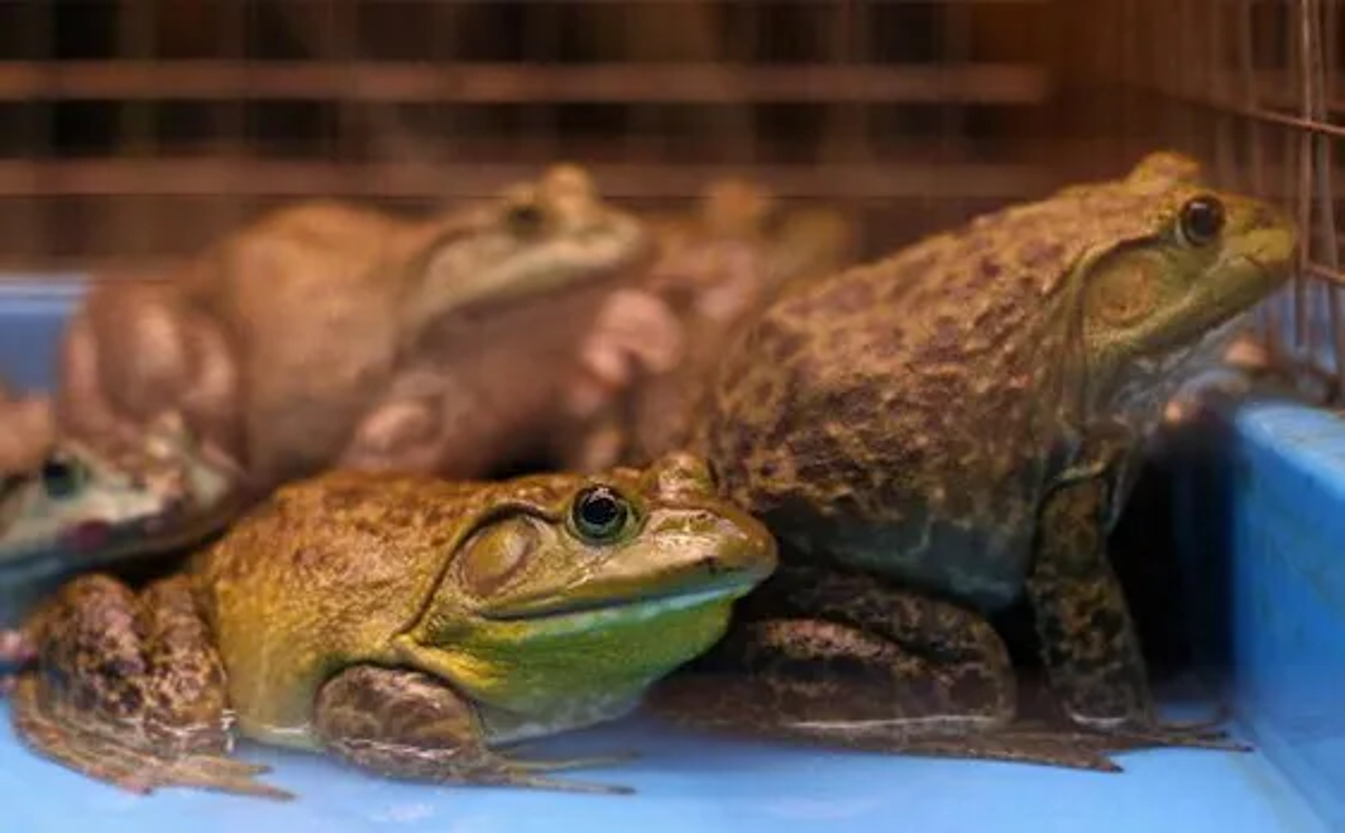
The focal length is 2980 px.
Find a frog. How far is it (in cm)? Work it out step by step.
Pixel: (970, 463)
Endpoints: (783, 731), (1185, 156)
Size in the image = √((1185 - 783)² + (731 - 156)²) = 702 px
Physical size ≈ 13.4 cm
Depth = focal length · physical size / size in the image = 2980 · 13.4 / 702 = 56.9 cm
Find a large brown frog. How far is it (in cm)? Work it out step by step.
Pixel: (396, 628)
Endpoints: (15, 707), (769, 556)
Size in the image = √((769 - 15)² + (707 - 556)²) = 769 px
Physical size ≈ 14.1 cm
Depth = focal length · physical size / size in the image = 2980 · 14.1 / 769 = 54.6 cm
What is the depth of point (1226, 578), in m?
0.587
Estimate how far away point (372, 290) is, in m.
0.740
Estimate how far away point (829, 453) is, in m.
0.566
